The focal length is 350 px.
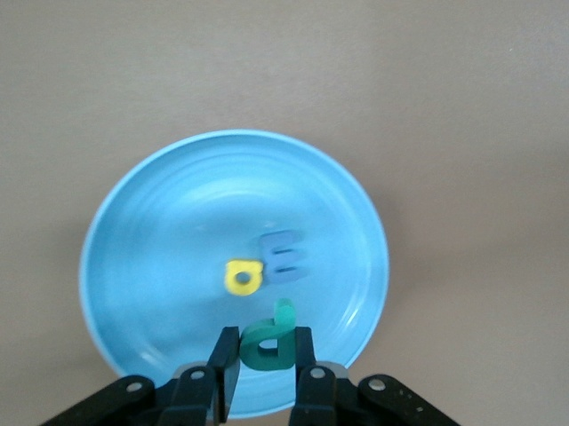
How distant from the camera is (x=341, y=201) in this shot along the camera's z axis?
0.236 m

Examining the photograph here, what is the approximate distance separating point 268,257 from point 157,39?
157 millimetres

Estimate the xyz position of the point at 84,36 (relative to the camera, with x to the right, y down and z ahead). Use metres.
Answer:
(-0.123, -0.109, 0.206)

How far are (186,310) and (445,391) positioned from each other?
0.232 meters

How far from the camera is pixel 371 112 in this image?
245 millimetres

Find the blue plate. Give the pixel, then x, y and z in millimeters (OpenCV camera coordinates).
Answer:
[160, 204], at (-82, -8, 222)

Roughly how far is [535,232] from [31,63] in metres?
0.385

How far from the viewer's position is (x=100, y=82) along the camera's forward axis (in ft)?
0.695

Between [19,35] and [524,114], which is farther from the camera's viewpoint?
[524,114]

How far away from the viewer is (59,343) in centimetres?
23.3

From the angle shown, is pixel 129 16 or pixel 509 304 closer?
pixel 129 16

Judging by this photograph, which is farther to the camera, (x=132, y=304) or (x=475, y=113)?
(x=475, y=113)

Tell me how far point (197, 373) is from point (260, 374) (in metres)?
0.147

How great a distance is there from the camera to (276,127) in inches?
9.27

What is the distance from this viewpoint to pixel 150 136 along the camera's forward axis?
222mm

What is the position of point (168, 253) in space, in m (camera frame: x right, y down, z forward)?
(-0.079, 0.024, 0.230)

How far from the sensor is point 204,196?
0.228 metres

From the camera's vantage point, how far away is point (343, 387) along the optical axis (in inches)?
4.59
